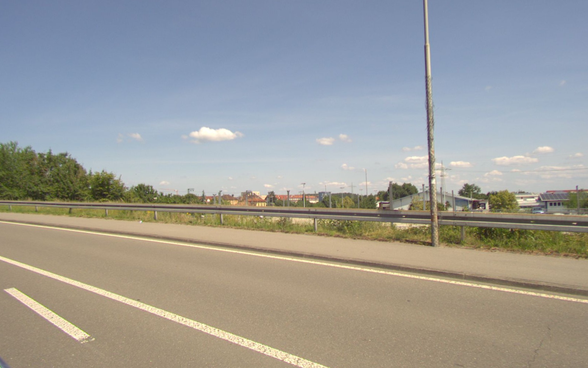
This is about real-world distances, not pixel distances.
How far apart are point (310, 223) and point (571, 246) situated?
650cm

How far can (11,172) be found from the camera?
3177cm

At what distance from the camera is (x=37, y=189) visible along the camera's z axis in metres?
34.9

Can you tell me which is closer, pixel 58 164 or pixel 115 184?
pixel 115 184

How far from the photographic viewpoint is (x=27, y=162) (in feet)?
98.3

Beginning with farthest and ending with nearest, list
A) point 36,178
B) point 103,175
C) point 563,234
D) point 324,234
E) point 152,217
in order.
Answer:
point 36,178 > point 103,175 > point 152,217 > point 324,234 > point 563,234

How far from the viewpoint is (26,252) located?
8.92 metres

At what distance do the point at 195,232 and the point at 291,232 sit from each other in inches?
126

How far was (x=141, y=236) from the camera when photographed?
36.0 feet

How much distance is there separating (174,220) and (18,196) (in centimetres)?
2410

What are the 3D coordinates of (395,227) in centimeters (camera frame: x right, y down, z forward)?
(277, 116, 1010)

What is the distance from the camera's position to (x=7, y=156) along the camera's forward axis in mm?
30863

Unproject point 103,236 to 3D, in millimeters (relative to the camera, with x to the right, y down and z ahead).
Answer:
(-6309, 1686, 12094)

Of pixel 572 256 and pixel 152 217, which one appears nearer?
pixel 572 256

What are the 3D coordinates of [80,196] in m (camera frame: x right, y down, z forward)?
(-15.31, 0.83, 25.98)

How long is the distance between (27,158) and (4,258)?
1086 inches

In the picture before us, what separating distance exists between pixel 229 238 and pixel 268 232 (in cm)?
153

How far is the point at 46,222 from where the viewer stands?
56.9 ft

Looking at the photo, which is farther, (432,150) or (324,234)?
(324,234)

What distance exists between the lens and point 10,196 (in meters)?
30.5

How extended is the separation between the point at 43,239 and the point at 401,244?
10670mm

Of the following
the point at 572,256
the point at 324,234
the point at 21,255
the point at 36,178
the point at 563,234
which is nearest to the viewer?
the point at 572,256

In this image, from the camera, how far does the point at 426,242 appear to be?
8.50 meters
